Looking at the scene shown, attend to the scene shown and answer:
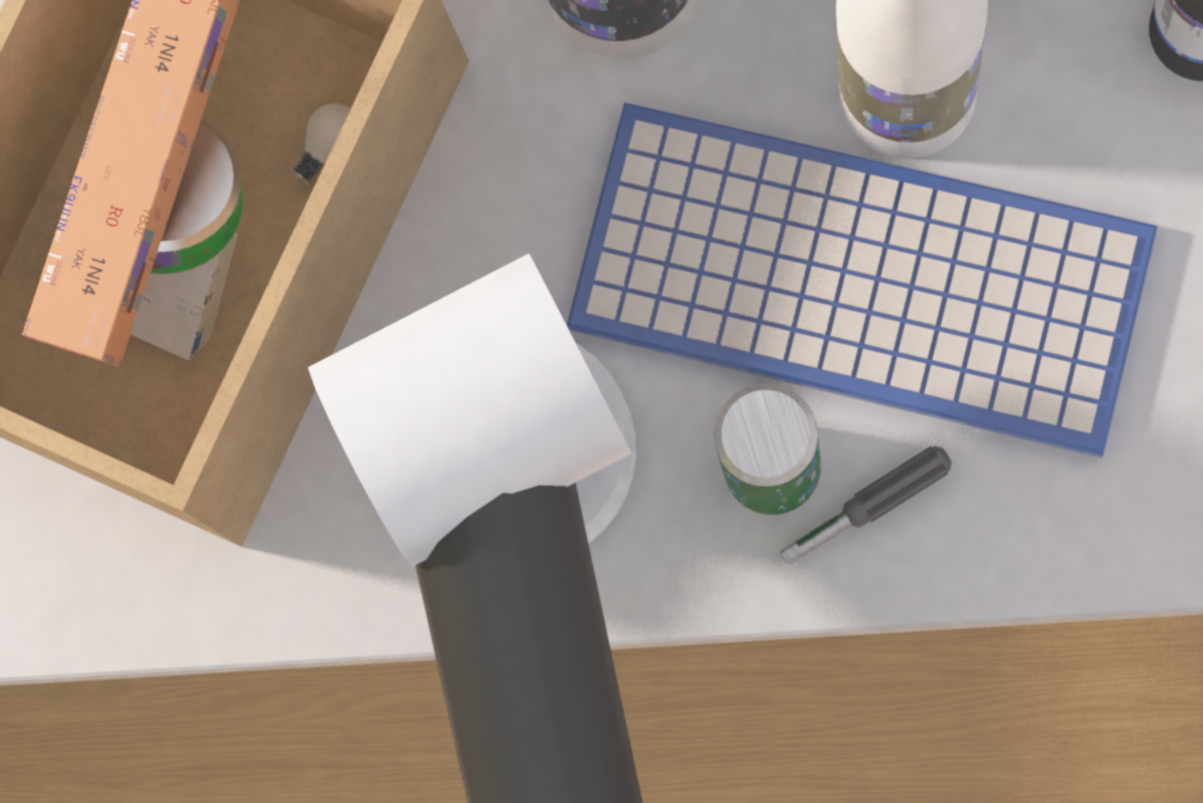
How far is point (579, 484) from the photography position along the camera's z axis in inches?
74.54

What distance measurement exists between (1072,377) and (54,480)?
56.5 cm

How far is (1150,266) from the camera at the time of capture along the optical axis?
1.92m

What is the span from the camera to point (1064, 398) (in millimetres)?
1902

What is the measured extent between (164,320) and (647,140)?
283 mm

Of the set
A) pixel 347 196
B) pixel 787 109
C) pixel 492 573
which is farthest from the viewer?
pixel 787 109

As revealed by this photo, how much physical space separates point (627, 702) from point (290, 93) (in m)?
0.80

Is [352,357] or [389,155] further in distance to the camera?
[389,155]

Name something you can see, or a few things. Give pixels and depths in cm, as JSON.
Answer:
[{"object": "bulb", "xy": [320, 139], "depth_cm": 193.6}, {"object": "keyboard", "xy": [863, 278], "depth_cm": 191.7}]

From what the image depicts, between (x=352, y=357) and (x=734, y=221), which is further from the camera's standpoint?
(x=734, y=221)

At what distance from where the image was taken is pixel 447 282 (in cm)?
195.1

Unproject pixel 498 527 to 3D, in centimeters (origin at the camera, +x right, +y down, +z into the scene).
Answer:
(-4.3, 5.3, 148.1)

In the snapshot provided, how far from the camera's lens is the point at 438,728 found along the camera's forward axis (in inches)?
103.89

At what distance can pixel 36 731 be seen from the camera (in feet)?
8.73

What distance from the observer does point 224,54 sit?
1977 millimetres

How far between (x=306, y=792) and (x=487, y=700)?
1165 mm

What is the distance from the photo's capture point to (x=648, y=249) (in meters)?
1.93

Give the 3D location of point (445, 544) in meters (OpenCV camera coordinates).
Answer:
(-0.066, 0.061, 1.488)
